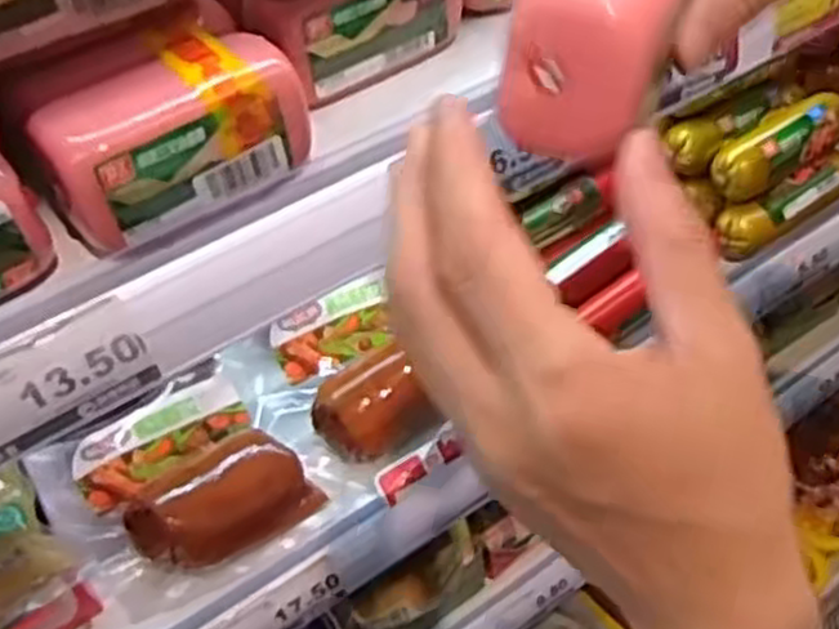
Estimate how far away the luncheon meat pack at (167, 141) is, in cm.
36.4
